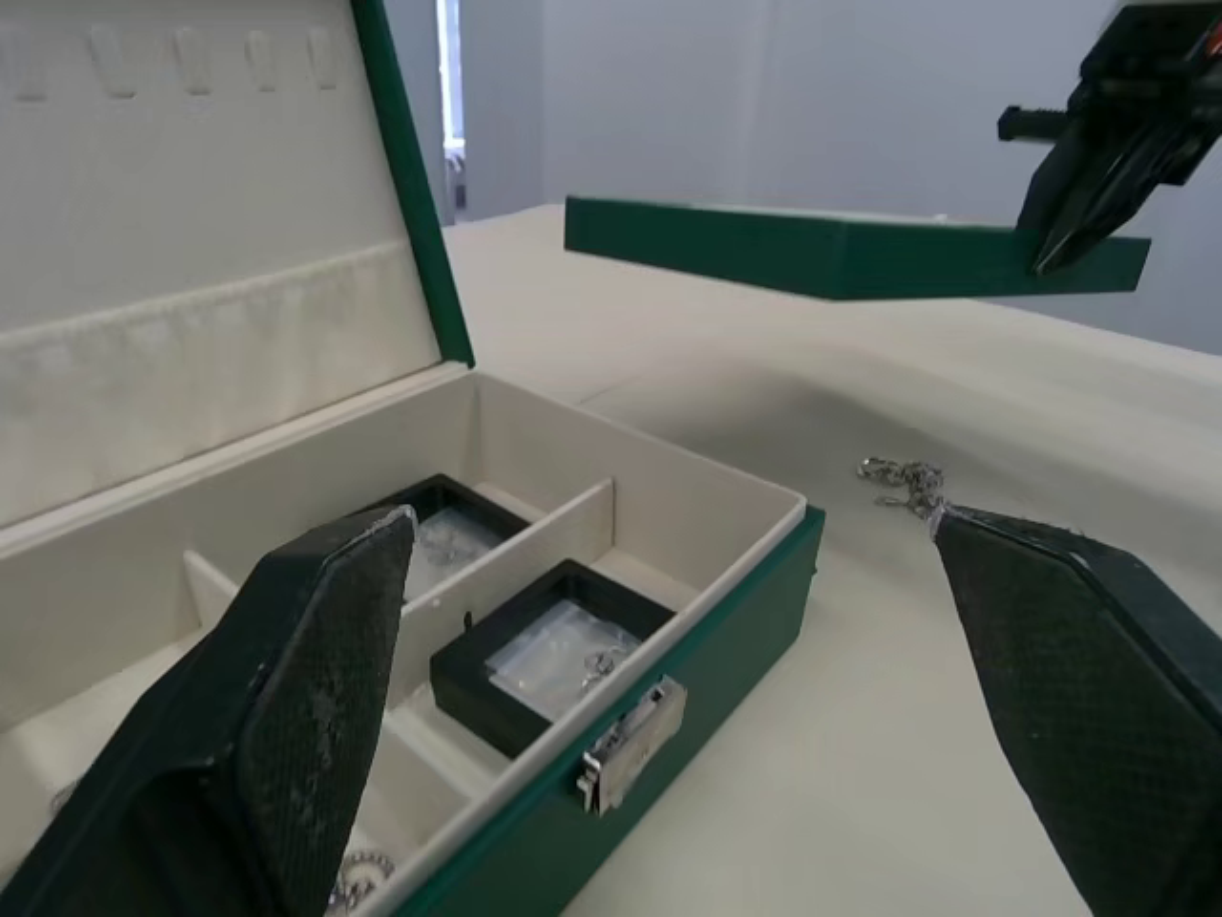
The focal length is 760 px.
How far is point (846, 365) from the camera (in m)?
0.516
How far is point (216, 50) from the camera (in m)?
0.259
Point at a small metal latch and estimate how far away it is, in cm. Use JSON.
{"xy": [617, 759], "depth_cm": 16.7}
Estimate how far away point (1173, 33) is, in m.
0.263
